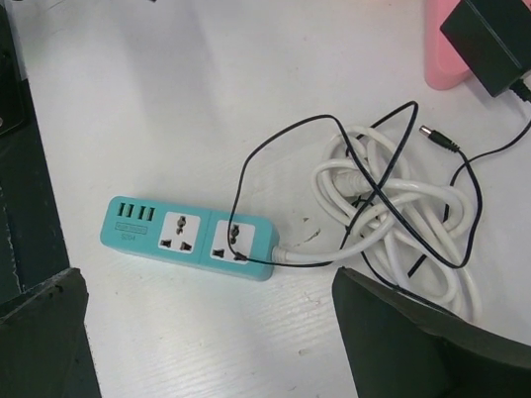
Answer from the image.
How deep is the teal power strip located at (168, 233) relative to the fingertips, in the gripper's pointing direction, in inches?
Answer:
That'd be 6.1 inches.
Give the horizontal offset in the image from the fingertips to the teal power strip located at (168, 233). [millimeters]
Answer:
About 39 millimeters left, I think.
